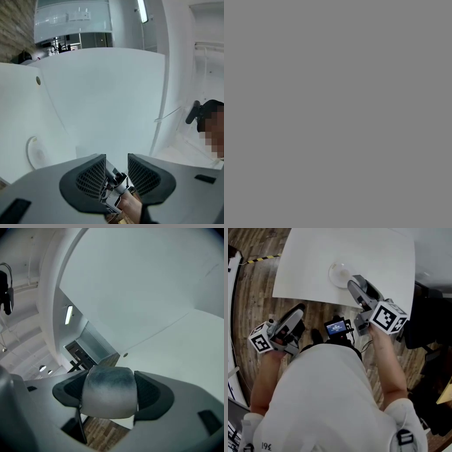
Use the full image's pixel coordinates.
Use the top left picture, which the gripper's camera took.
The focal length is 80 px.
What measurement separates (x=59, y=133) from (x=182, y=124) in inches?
104.26

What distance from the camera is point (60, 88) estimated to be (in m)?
0.57

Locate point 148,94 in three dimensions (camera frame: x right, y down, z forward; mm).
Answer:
(488, -238, 969)

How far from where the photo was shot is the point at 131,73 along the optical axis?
768mm

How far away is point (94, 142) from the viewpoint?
908 millimetres

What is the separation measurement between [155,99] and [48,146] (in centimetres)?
129.1

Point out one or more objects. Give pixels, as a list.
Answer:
- plate (36, 151)
- person (223, 131)

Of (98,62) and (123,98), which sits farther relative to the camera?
(123,98)

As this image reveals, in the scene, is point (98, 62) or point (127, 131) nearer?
point (98, 62)

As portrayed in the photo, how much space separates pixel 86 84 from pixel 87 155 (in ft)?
2.83

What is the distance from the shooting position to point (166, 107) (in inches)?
46.35

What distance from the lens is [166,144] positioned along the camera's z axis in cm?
193.3

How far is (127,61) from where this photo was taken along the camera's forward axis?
2.304ft

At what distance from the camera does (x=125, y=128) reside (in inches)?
40.49

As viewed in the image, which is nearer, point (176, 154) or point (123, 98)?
point (123, 98)

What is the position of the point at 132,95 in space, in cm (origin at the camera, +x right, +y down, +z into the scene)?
(23.5, -19.7, 87.2)

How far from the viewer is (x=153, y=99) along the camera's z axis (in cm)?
104.3

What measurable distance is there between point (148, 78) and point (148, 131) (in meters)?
0.92
